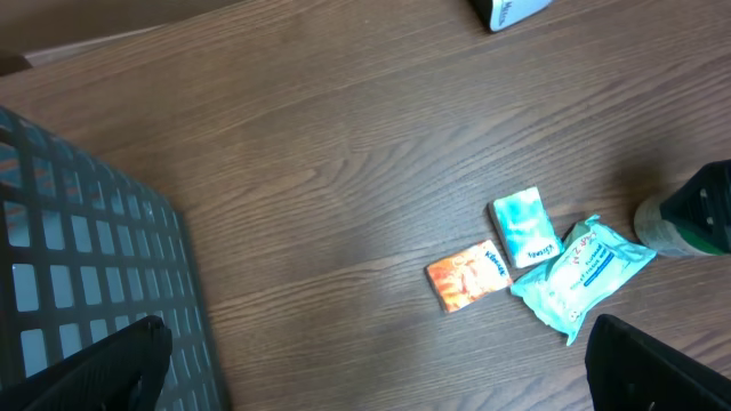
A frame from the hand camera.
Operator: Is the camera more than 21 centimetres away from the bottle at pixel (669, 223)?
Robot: yes
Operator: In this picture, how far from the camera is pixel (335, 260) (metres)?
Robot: 0.422
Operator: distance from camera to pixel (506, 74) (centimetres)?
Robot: 43.9
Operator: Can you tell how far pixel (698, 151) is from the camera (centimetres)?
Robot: 40.3
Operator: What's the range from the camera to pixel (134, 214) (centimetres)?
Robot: 32.4
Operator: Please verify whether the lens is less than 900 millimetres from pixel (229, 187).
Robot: yes
